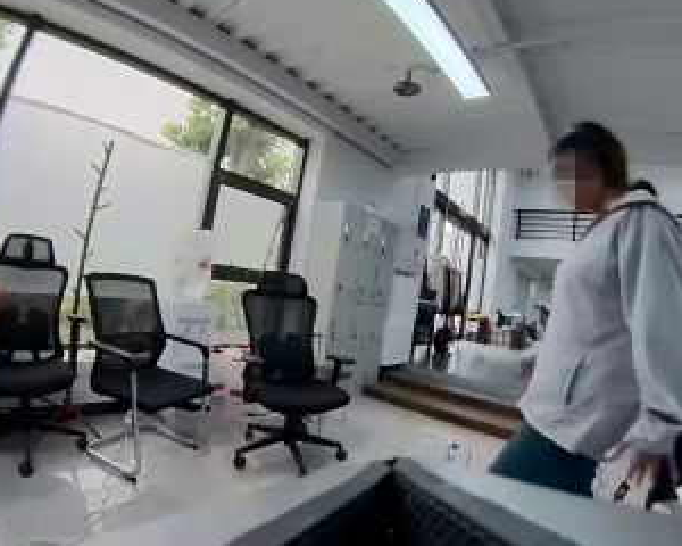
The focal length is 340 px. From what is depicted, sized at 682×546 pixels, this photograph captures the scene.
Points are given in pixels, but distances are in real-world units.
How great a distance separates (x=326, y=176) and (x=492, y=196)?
260.1 cm

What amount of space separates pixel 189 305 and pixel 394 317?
2307mm

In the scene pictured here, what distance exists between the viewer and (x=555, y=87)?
234.5 centimetres

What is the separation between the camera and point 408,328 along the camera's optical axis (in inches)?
158.85

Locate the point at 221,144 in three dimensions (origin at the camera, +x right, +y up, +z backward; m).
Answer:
(-1.086, 1.160, -2.987)

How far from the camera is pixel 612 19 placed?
4.875 ft

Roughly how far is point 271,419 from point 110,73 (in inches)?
116.42

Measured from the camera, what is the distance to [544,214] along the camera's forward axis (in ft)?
14.33

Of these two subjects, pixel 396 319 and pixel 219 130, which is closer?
pixel 219 130

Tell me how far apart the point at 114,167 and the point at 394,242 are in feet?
8.98

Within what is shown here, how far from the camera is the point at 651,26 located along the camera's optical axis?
1385 mm

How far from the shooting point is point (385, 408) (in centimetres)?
311.7

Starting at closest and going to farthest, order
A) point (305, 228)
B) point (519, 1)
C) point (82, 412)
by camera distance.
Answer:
point (519, 1), point (82, 412), point (305, 228)

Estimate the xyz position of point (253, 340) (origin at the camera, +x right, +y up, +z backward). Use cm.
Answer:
(-55.2, -41.6, -211.4)

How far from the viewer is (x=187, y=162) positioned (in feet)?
9.34

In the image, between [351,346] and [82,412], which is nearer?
[82,412]

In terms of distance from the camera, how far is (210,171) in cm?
294.7

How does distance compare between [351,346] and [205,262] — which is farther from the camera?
[351,346]

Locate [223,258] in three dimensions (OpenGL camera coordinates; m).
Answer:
(-1.100, 0.144, -3.188)

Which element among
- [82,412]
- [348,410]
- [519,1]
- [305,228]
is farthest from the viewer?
[305,228]

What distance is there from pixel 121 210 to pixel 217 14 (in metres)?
1.66

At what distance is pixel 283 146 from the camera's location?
3575 mm

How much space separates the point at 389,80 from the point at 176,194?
209.8 centimetres
